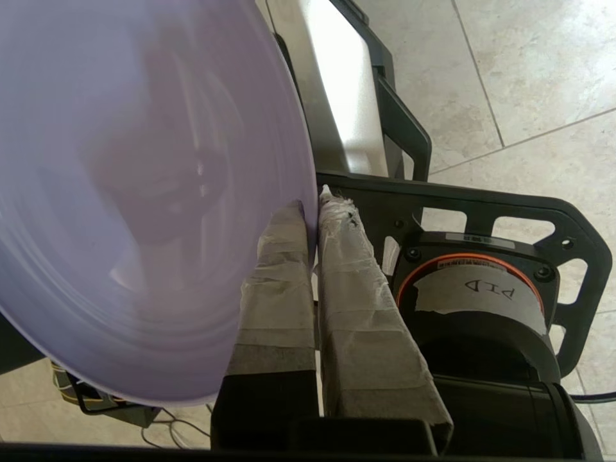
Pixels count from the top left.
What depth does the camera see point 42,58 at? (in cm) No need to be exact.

18

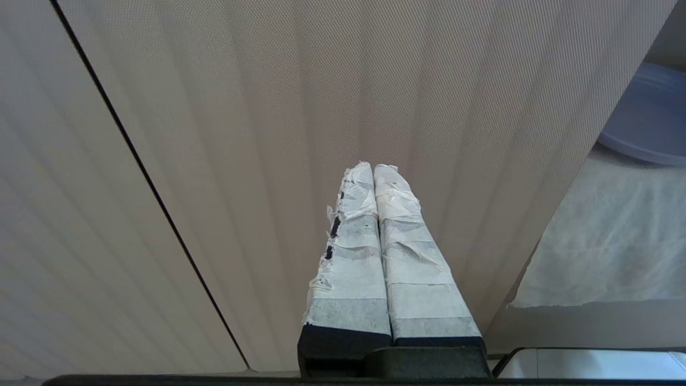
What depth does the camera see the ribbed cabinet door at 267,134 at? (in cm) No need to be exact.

29

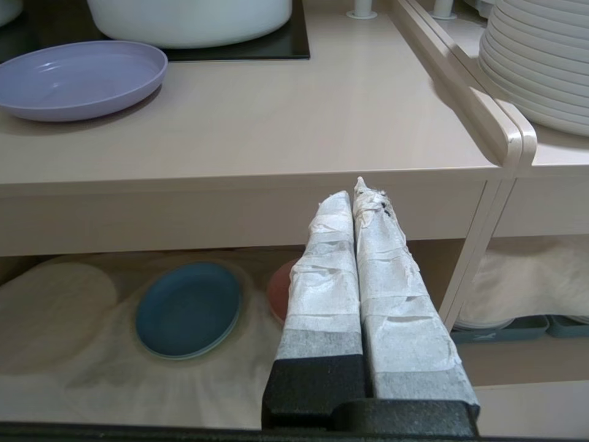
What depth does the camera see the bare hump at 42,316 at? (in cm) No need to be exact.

75

